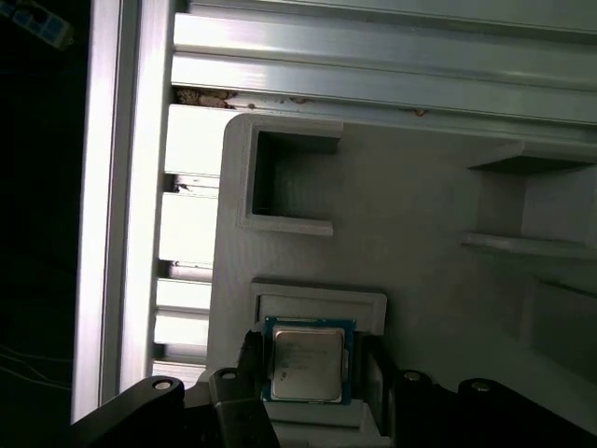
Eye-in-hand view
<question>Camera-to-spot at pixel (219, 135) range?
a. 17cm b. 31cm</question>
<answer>a</answer>
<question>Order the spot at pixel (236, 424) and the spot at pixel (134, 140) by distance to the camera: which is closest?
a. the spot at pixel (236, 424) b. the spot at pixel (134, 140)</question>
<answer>a</answer>
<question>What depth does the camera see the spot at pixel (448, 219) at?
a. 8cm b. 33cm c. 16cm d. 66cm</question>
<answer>c</answer>
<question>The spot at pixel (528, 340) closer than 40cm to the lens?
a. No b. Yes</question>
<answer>b</answer>
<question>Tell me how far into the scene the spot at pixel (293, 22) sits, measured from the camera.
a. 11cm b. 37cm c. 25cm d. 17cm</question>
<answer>d</answer>
